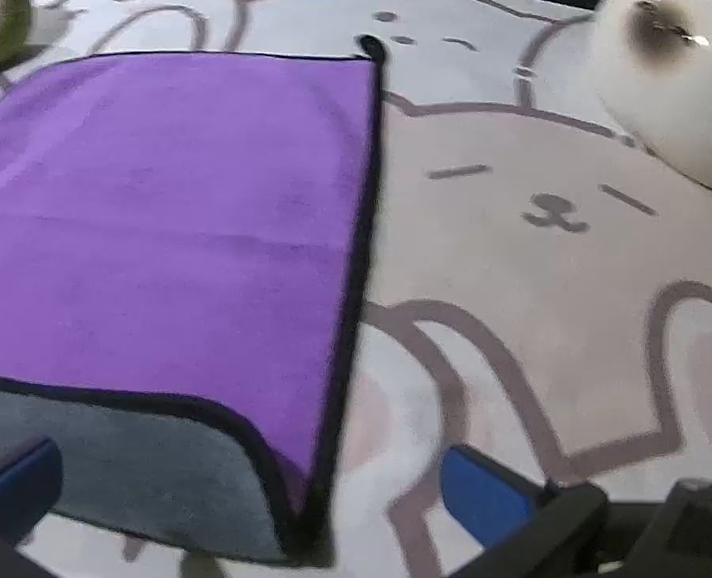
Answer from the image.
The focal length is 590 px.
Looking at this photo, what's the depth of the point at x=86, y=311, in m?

It's roughly 0.241 m from the lens.

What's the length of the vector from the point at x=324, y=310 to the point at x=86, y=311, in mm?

About 105 mm, straight-line.

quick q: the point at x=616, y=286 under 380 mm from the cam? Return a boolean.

True

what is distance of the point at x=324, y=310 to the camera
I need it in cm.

Depth: 24.7 cm.

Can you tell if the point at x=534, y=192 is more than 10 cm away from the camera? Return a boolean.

True

